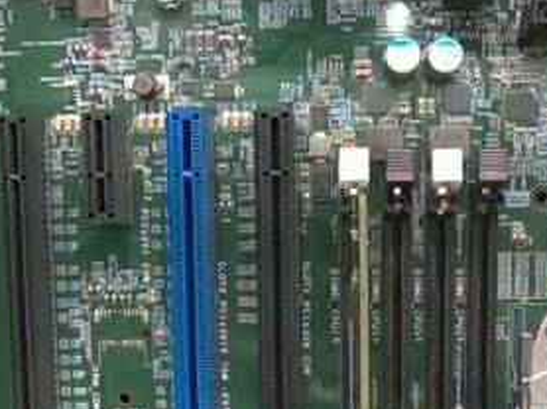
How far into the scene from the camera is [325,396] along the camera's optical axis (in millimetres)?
187

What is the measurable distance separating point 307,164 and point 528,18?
0.197 feet

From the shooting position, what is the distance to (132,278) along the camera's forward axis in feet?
0.634

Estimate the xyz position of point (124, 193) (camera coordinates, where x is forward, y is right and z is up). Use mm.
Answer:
(189, -35, 2)

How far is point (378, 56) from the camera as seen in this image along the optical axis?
188 millimetres

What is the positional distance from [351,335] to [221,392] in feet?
0.116

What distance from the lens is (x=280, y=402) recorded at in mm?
182

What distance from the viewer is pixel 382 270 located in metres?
0.184

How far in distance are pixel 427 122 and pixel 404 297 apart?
0.042 m

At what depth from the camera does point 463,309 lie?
0.600 feet

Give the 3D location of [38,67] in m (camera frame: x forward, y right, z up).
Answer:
(0.196, -0.057, 0.033)

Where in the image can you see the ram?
(364, 376)

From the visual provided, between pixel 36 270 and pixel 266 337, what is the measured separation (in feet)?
0.194

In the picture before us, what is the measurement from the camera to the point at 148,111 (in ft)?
0.634

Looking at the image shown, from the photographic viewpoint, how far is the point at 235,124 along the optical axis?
0.624 feet
